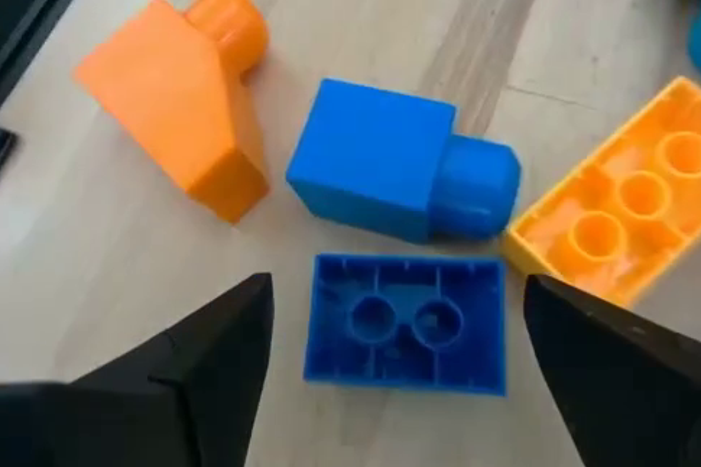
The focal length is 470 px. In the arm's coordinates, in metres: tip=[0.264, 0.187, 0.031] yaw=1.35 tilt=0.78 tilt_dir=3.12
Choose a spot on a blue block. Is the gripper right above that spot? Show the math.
Blue block: pixel (408, 321)
Where the gripper would land: (407, 301)
Gap right in the image ≈ 0.000 m
Gap up in the image ≈ -0.005 m
Image right, in the arm's axes = (cos(yaw), sin(yaw)) = (cos(1.35), sin(1.35)) = (0.219, 0.976)
Image up, in the arm's axes = (-sin(yaw), cos(yaw)) = (-0.976, 0.219)
Move = gap right × image right + gap up × image up = 0.000 × (0.219, 0.976) + (-0.005) × (-0.976, 0.219) = (0.005, -0.001) m
Goal = tip + move = (0.264, 0.187) + (0.005, -0.001) = (0.269, 0.186) m
Length of the move = √(0.005² + (-0.001)²) = 0.005 m
Lined up (within 0.02 m)? 0.005 < 0.02, so yes
